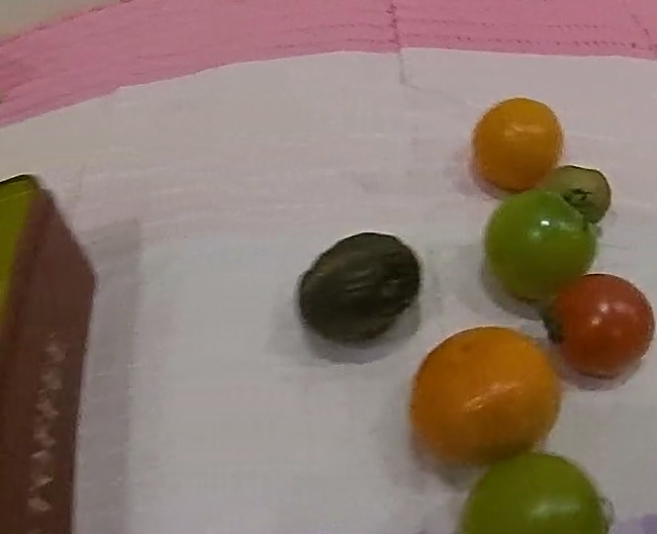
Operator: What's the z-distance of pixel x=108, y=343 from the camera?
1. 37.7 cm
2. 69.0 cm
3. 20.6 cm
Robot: 3
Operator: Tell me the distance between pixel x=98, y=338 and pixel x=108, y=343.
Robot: 0.5 cm
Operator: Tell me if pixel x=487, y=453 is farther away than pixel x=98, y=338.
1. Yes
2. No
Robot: 2
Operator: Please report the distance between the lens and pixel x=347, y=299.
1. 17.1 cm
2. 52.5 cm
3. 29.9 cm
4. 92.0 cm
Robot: 1
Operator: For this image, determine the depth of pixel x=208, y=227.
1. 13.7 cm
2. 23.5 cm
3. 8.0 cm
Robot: 2
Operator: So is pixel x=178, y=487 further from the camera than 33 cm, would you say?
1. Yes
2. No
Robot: 2
